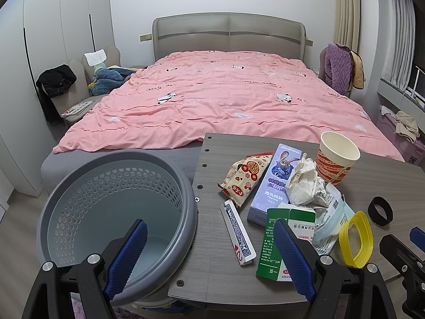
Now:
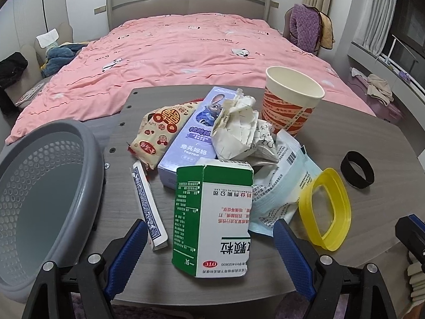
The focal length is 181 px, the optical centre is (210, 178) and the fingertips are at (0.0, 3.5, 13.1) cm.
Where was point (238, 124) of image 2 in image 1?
[306, 181]
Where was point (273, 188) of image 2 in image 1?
[324, 224]
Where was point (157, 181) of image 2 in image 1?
[241, 216]
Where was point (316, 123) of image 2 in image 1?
[352, 174]
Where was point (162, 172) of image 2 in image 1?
[253, 210]
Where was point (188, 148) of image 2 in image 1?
[270, 195]
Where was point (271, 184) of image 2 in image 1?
[323, 222]
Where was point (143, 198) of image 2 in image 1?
[236, 227]
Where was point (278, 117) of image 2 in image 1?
[327, 173]
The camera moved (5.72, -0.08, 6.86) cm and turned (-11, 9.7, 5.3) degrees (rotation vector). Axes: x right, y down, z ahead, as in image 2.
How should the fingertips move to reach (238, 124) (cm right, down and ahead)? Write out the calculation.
Match in image 1: (306, 181)
Lens distortion: too large to triangulate
Depth ≈ 14.2 cm
Right of the camera ≈ 2.4 cm
Down from the camera ≈ -4.4 cm
From the fingertips = (right, down, depth) - fingertips = (2.4, -4.4, 14.2) - (0.0, 3.5, 13.1) = (2.4, -7.9, 1.1) cm
Would closing now pinch that exact spot? no
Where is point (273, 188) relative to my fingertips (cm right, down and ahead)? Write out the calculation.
Match in image 1: (324, 224)
Lens distortion: too large to triangulate
Depth ≈ 13.9 cm
Right of the camera ≈ 5.1 cm
Down from the camera ≈ 0.8 cm
From the fingertips = (right, down, depth) - fingertips = (5.1, 0.8, 13.9) - (0.0, 3.5, 13.1) = (5.1, -2.7, 0.8) cm
Would closing now pinch that exact spot? no
